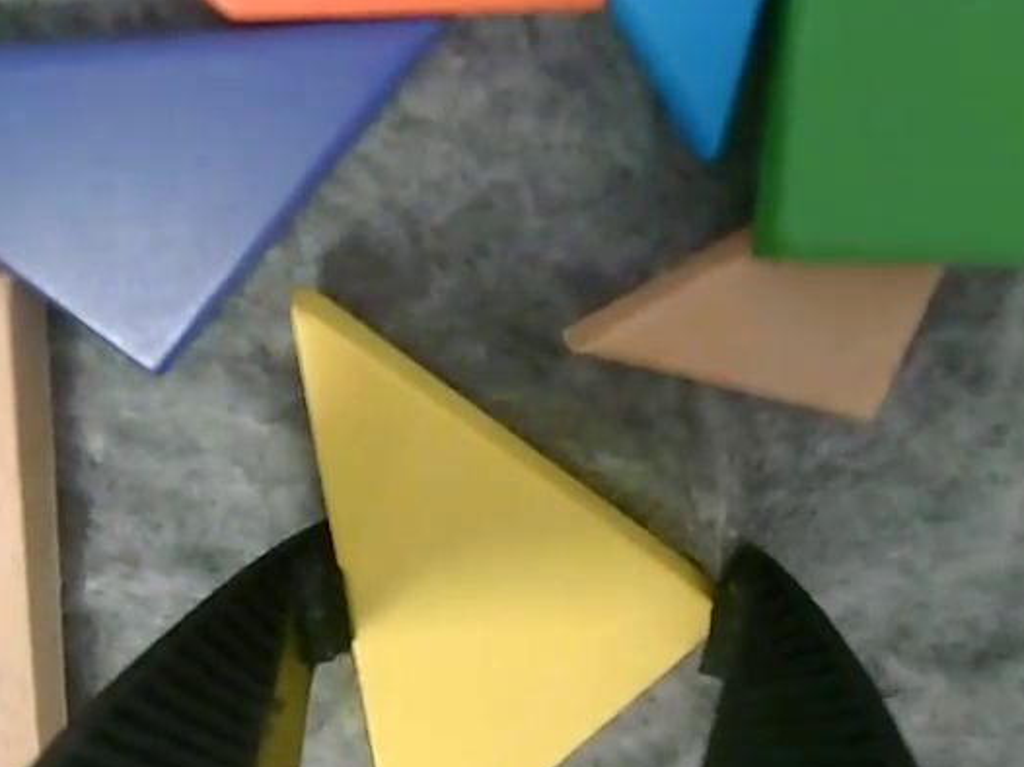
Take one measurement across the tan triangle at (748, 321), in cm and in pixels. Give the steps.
Physical size ≈ 1.5 cm
Edges: (732, 390), (763, 259)
Size in the image = sqrt((763 - 732)^2 + (390 - 259)^2) = 135 px
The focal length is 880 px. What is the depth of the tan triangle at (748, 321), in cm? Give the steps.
Distance from the camera = focal length * physical size / size in the image = 880 * 1.5 / 135 = 9.8 cm
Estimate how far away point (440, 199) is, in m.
0.10
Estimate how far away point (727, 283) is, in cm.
9.1
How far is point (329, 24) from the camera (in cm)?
8.3
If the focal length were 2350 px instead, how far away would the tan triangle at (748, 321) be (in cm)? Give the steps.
Distance from the camera = focal length * physical size / size in the image = 2350 * 1.5 / 135 = 26.1 cm
